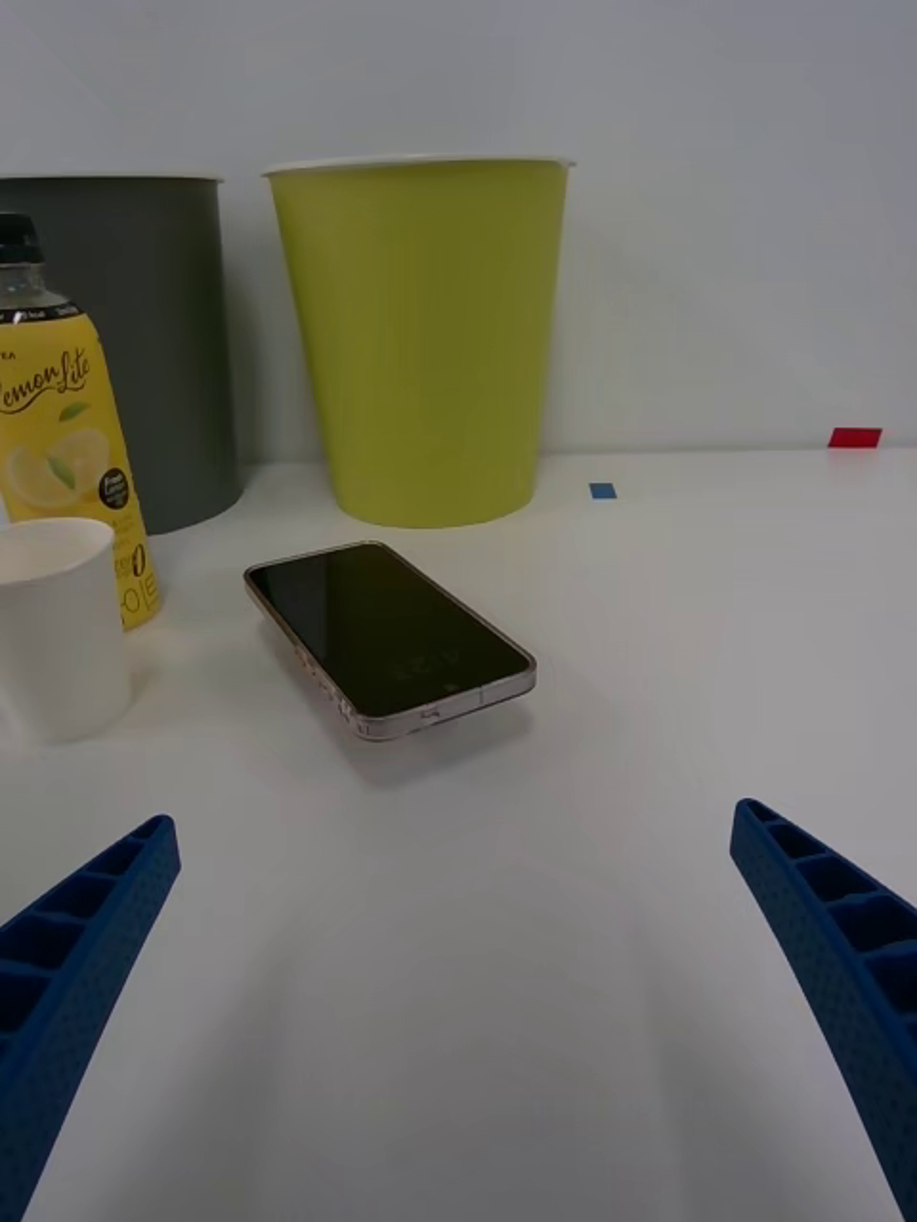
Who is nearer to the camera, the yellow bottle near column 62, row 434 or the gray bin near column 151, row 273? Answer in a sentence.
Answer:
Of the gray bin near column 151, row 273 and the yellow bottle near column 62, row 434, the one nearer the lens is the yellow bottle.
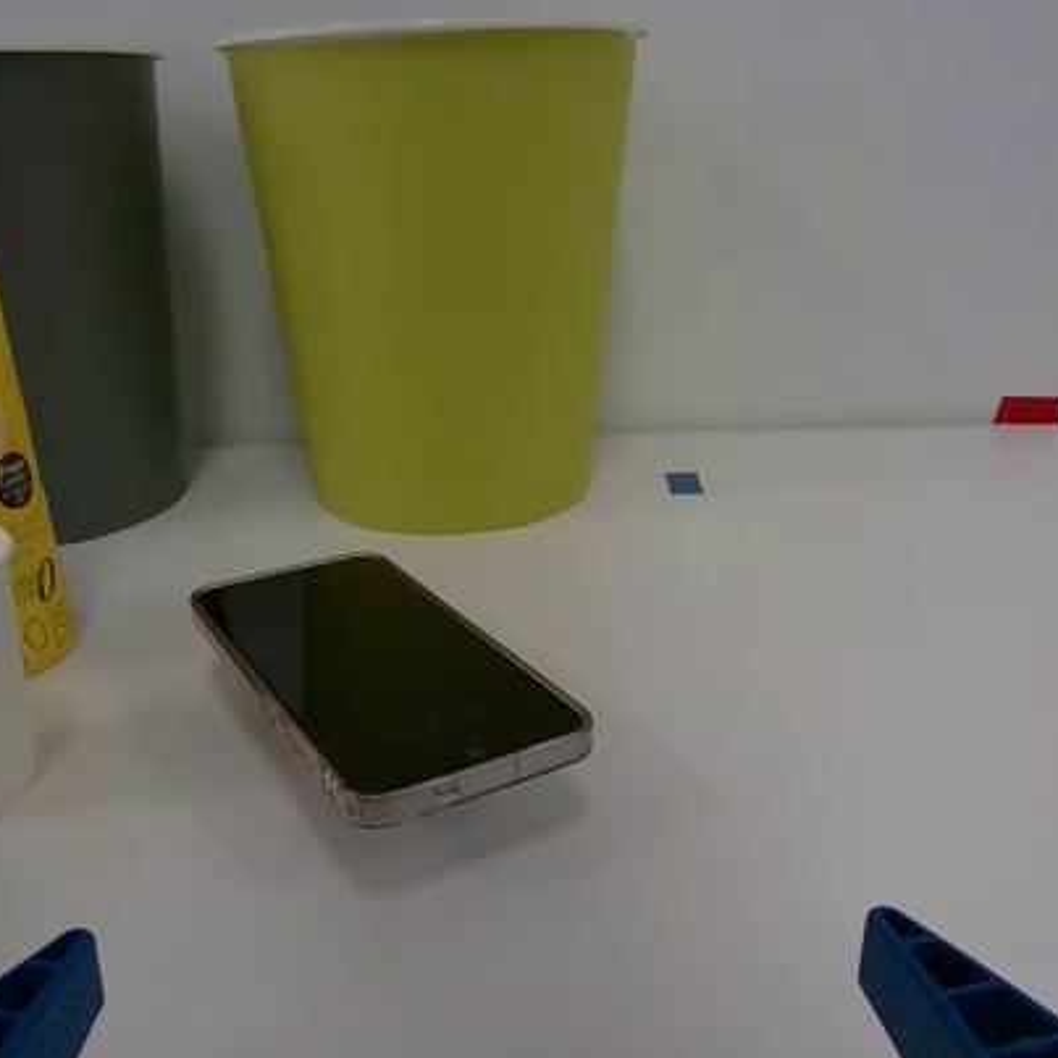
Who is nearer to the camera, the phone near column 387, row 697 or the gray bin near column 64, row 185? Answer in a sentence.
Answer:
Of the gray bin near column 64, row 185 and the phone near column 387, row 697, the one nearer the lens is the phone.
